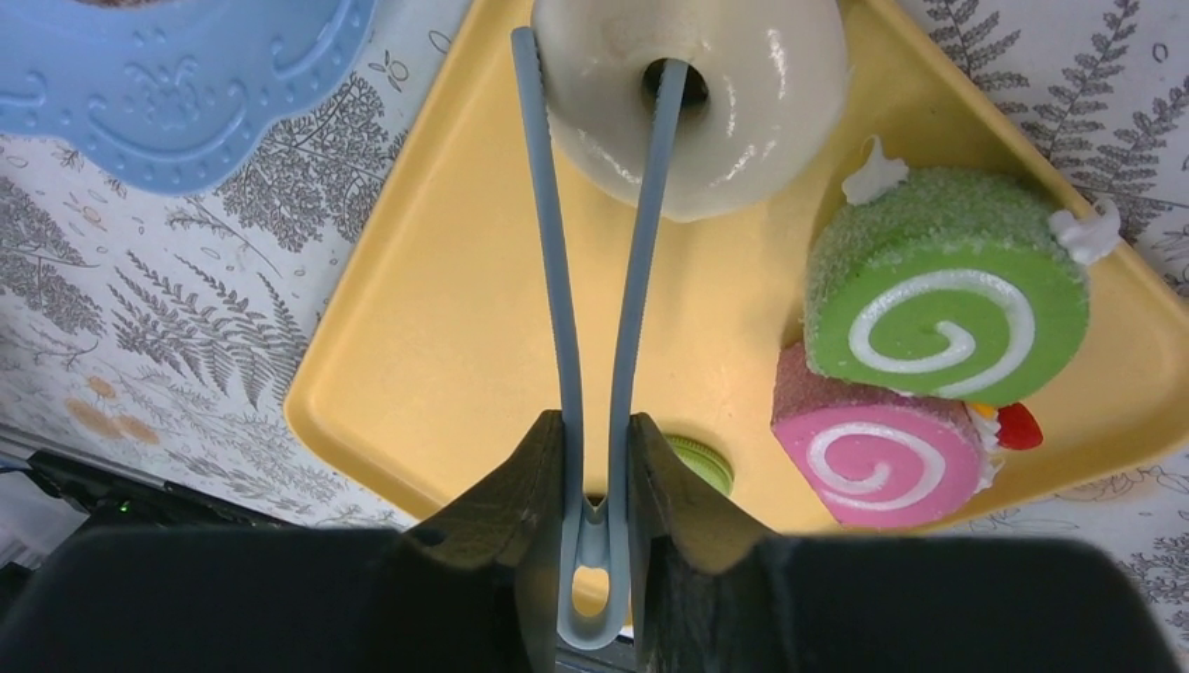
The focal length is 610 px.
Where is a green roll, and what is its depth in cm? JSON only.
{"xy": [947, 295], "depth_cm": 13.2}
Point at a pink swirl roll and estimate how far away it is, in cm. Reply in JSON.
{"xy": [881, 447], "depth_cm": 16.8}
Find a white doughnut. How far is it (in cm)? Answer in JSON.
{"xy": [762, 48], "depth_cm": 11.3}
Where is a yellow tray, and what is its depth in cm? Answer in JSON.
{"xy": [422, 391], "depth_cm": 27.1}
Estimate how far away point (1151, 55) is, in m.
0.12
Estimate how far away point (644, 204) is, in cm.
12.8
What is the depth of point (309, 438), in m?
0.31
